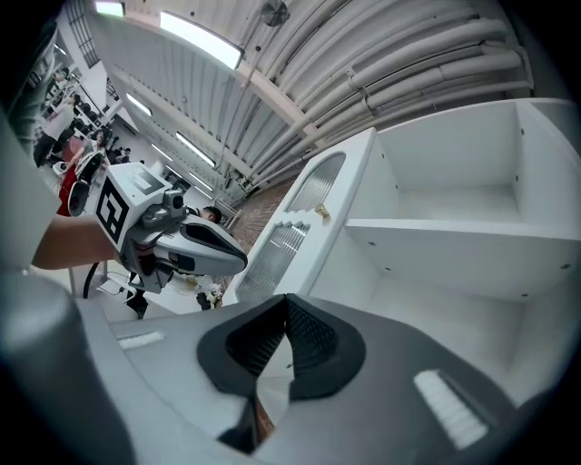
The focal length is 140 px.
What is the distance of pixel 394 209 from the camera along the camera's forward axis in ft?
1.272

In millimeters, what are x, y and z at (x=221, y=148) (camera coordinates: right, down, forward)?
(-1518, -1821, 2662)

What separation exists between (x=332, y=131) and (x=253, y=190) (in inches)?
103.66

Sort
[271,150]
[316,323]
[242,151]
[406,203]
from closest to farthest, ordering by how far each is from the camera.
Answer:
[316,323] → [406,203] → [271,150] → [242,151]

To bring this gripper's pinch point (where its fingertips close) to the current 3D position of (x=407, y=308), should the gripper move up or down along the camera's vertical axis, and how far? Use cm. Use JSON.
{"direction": "down", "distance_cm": 13.6}

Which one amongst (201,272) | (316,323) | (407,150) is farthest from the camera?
(407,150)

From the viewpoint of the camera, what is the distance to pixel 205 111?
1.839m

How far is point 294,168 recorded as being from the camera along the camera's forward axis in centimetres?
169.9

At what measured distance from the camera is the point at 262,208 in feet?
6.604

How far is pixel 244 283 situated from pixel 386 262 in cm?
38.5

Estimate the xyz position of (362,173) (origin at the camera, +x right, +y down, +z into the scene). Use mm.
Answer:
(167, -128, 280)

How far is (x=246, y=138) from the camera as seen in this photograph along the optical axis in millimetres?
2172

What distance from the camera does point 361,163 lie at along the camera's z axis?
278 mm

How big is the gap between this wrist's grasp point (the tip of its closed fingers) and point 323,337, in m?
0.049

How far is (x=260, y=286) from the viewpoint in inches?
13.02

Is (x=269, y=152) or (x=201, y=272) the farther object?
(x=269, y=152)

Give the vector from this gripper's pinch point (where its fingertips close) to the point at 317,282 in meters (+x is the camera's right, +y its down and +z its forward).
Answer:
(0.054, 0.037, 0.112)

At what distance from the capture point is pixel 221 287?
1415mm

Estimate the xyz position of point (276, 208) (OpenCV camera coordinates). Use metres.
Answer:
(-0.149, -0.239, 1.557)

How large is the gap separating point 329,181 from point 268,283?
307mm

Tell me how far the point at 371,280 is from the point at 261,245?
1.095 ft

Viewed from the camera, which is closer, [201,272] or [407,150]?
[201,272]

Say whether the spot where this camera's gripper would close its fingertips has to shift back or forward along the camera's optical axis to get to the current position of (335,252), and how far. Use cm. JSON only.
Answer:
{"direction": "forward", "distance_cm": 13.0}

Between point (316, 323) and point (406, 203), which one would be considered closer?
point (316, 323)

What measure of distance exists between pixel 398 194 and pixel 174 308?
5.248 ft

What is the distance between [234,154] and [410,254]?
11.336 feet

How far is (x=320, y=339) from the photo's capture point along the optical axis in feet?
0.230
